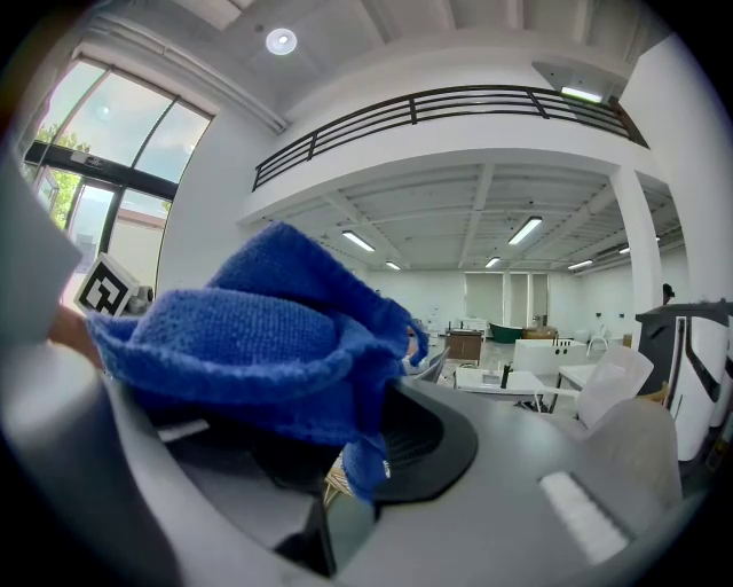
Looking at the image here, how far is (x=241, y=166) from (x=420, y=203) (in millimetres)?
3389

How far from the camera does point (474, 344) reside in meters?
3.174

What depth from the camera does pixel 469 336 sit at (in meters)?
3.241

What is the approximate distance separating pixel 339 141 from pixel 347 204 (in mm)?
896

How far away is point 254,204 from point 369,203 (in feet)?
6.103

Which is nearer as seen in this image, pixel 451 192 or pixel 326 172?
pixel 326 172

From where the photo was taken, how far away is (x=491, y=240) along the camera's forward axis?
11.215 ft

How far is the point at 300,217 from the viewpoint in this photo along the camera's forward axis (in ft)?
10.041

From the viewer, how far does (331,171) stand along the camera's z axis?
165.9 centimetres

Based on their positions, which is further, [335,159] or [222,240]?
[222,240]

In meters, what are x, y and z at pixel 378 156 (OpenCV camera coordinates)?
(0.090, -1.290, 1.423)

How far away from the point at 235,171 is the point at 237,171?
1.92 inches

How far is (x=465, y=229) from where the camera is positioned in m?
3.099

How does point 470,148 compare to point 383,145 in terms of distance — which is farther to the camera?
point 383,145

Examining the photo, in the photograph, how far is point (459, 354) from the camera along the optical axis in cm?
328.1

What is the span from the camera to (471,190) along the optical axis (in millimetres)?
1928

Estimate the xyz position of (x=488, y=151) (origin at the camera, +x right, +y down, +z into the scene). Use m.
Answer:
(0.981, -1.142, 1.028)

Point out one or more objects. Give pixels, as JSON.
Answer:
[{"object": "blue cloth", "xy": [262, 333]}]
